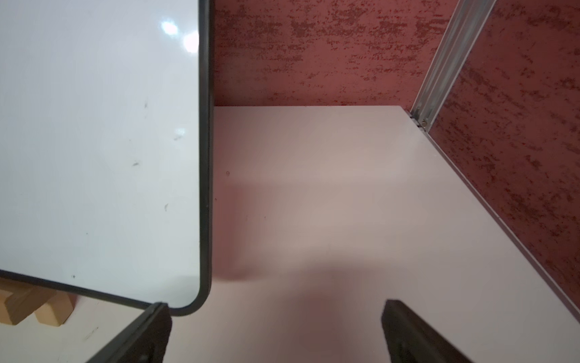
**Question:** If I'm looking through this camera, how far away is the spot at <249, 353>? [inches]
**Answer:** 6.6 inches

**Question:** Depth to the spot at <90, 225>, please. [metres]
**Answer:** 0.123 metres

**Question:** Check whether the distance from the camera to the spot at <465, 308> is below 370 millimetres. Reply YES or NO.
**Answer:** YES

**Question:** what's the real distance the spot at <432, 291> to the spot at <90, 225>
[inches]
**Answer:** 10.5 inches

